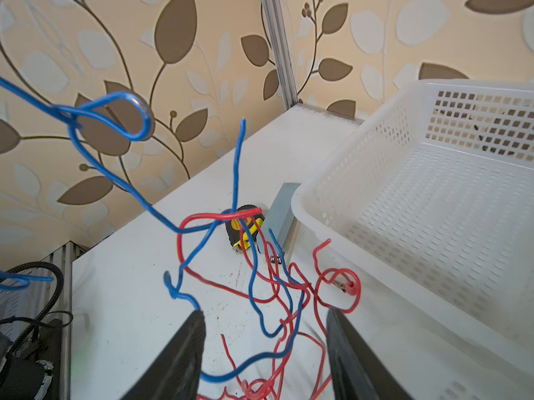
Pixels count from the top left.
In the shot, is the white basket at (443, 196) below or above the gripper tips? above
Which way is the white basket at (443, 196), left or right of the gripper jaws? right
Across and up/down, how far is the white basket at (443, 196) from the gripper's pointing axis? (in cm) 27.8 to the right, then 7.2 down
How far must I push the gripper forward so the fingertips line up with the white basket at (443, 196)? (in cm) 24.5
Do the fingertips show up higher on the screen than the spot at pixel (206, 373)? yes
